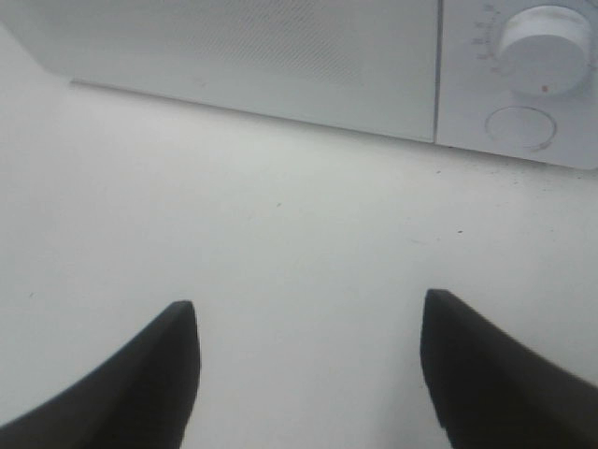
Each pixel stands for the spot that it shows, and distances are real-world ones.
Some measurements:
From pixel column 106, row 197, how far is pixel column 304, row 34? 7.4 inches.
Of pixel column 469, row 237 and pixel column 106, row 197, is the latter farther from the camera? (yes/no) Yes.
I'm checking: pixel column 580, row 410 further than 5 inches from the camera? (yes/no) No.
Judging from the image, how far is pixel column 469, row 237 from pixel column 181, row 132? 8.6 inches.
